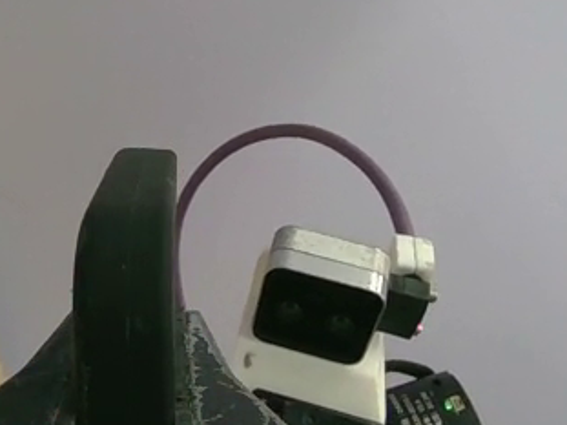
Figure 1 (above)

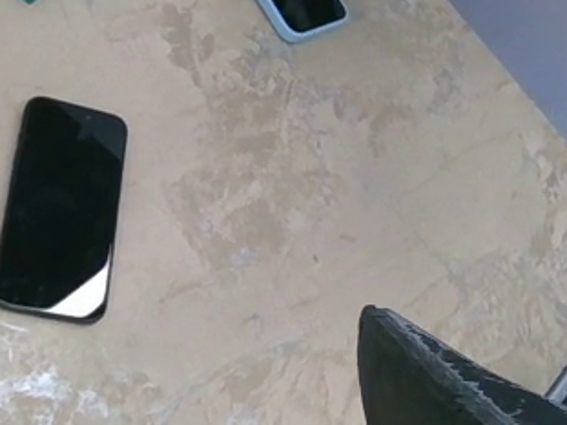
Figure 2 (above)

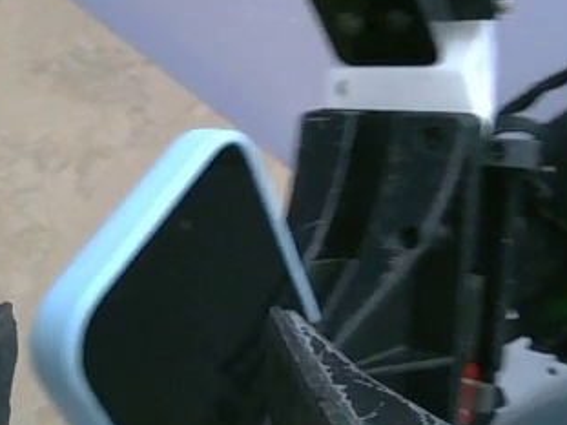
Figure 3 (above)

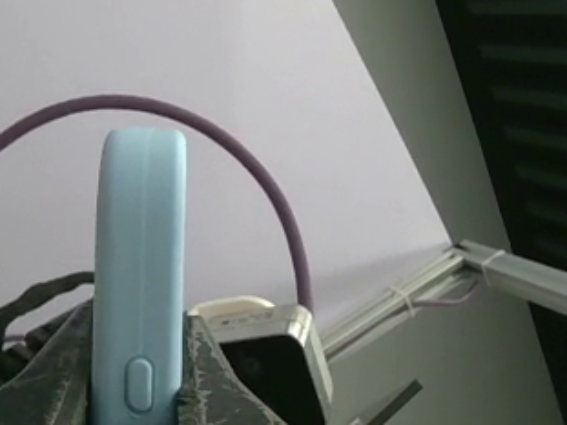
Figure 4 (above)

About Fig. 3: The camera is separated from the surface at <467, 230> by twenty-five centimetres.
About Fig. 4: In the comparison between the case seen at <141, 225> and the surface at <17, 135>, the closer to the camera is the case seen at <141, 225>.
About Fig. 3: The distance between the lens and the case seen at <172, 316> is sixteen centimetres.
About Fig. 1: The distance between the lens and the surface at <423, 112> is eighty-two centimetres.
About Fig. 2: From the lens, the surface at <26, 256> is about forty-six centimetres away.
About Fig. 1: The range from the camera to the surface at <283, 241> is twenty-eight centimetres.
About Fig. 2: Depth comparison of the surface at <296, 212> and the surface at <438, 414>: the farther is the surface at <296, 212>.
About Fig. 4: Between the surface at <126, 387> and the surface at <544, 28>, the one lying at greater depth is the surface at <544, 28>.
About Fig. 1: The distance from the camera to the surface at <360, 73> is eighty-three centimetres.
